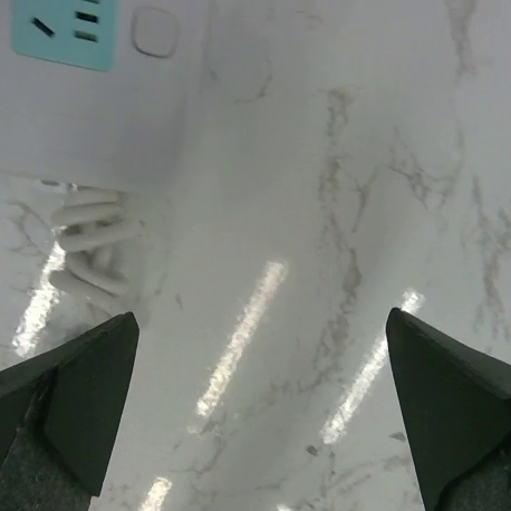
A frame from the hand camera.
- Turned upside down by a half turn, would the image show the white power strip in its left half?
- no
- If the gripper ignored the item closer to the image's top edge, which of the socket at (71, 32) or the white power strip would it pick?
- the white power strip
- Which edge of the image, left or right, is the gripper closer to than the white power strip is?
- right
